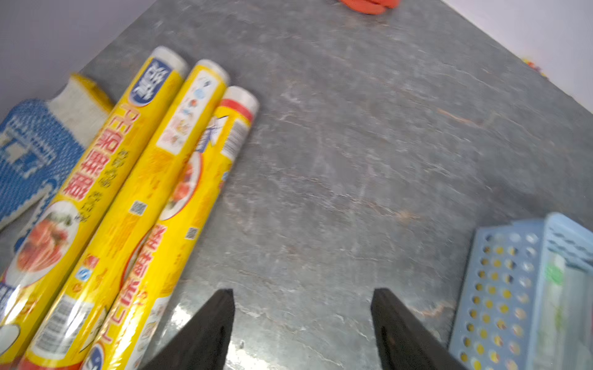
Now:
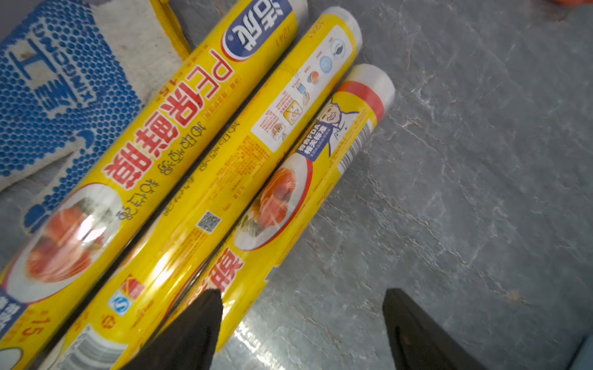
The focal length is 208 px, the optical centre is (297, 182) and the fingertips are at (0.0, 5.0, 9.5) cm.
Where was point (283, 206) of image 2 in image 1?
[186, 185]
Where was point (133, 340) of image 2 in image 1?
[96, 298]
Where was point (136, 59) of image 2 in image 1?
[80, 124]
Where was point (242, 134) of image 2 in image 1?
[151, 148]
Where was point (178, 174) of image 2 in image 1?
[116, 186]
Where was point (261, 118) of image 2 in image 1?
[161, 135]
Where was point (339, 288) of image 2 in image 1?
[260, 242]
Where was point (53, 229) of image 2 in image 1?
[32, 237]
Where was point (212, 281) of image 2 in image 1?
[148, 246]
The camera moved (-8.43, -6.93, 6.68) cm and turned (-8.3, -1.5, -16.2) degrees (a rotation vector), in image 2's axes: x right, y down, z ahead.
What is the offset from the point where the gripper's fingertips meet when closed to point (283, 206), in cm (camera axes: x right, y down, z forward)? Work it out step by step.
Same point in image 1: (186, 185)
Lens distortion: small
With the camera's turn undone = (186, 185) rotated by (8.3, 1.5, 16.2) degrees = (199, 125)
Shift in x = 199 − 283 = -84 px
Pixels from centre = 199 − 297 = -98 px
Depth = (focal length × move right − pixels from centre × move ahead) ÷ shift = (208 × (-8.43) − (-98) × 6.68) ÷ (-84) = (-1753.44 − (-654.64)) ÷ (-84) = -1098.8 ÷ (-84) = 13.1 cm
Right of the camera = (x − centre x) × depth ÷ focal length = (283 − 297) × 13.1 ÷ 208 = -0.9 cm
Down from the camera = (y − centre y) × depth ÷ focal length = (206 − 182) × 13.1 ÷ 208 = 1.5 cm
From the fingertips = (right, down, depth) − fingertips = (-0.9, 1.5, 13.1) − (0.0, 5.0, 9.5) = (-0.9, -3.5, 3.6) cm
Is that point where the fingertips would close? no
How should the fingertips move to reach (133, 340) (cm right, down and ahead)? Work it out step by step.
Same point in image 1: (96, 298)
Lens distortion: small
With the camera's turn undone = (96, 298) rotated by (8.3, 1.5, 16.2) degrees = (97, 205)
Shift in y = 205 − 340 = -135 px
Pixels from centre = 205 − 182 = 23 px
Depth = (focal length × move down − pixels from centre × move ahead) ÷ shift = (208 × (-6.93) − 23 × 6.68) ÷ (-135) = (-1441.44 − 153.64) ÷ (-135) = -1595.08 ÷ (-135) = 11.8 cm
Right of the camera ≈ -9.4 cm
Down from the camera ≈ 8.4 cm
From the fingertips = (right, down, depth) − fingertips = (-9.4, 8.4, 11.8) − (0.0, 5.0, 9.5) = (-9.4, 3.4, 2.3) cm
Is that point where the fingertips would close? no
